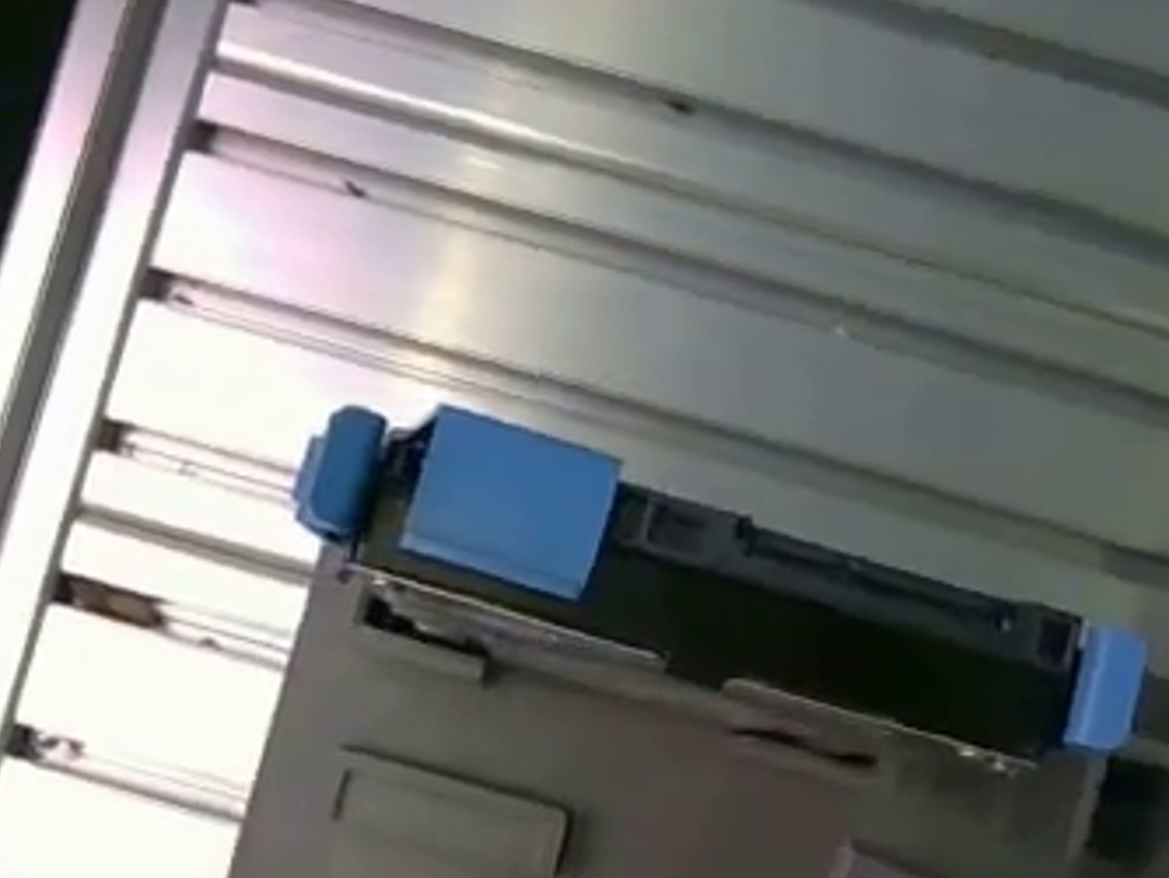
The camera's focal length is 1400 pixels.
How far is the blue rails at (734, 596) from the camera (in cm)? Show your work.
Physical size: about 11.5 cm
Endpoints: (306, 452), (1132, 730)
Size in pixels = sqrt((1132 - 306)^2 + (730 - 452)^2) = 872 px
Depth = focal length * physical size / size in pixels = 1400 * 11.5 / 872 = 18.5 cm
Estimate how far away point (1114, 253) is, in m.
0.351
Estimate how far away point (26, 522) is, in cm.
34.7
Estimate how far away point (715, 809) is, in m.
0.336
